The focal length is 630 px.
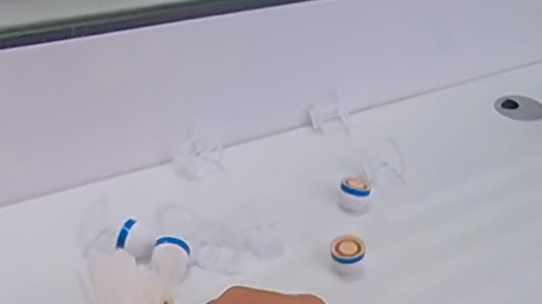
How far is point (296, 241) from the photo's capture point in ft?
1.662

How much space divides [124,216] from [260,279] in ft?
0.410

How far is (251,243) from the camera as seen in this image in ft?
1.647

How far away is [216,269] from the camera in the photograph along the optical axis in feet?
1.568

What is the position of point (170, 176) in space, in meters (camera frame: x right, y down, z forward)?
(-0.092, 0.025, 0.596)

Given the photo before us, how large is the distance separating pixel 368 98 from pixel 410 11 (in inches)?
8.43

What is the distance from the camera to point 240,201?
21.67 inches

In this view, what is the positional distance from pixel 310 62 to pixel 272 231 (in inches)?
29.32

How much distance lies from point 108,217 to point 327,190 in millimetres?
190

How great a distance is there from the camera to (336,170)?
23.74 inches

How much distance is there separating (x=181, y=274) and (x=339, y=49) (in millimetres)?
793

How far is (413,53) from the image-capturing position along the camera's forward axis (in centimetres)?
112.3

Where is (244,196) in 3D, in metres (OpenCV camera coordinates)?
(-0.022, 0.040, 0.555)

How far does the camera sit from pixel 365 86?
47.87 inches

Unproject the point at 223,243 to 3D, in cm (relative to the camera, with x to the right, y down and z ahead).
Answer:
(-3.7, 7.4, 50.1)

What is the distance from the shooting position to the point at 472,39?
1.023 m

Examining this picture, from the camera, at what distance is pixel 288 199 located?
54.9cm
